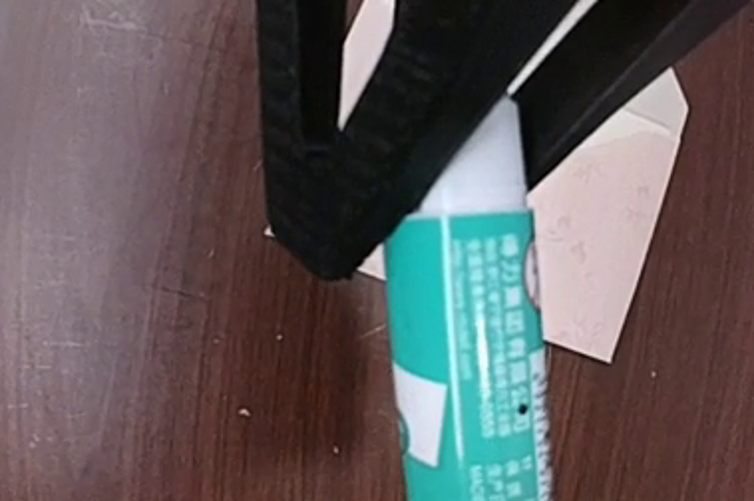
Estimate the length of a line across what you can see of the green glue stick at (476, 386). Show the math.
Physical size: about 1.8 cm
Edges: (396, 394), (546, 380)
Apparent size = sqrt((546 - 396)^2 + (394 - 380)^2) = 151 px
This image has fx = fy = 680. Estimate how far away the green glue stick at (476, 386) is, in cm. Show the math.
Depth = focal length * physical size / apparent size = 680 * 1.8 / 151 = 8.1 cm
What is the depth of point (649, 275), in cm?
30.8
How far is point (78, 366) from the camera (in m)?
0.240
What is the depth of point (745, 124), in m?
0.327
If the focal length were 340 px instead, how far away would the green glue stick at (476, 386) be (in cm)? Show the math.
Depth = focal length * physical size / apparent size = 340 * 1.8 / 151 = 4.1 cm
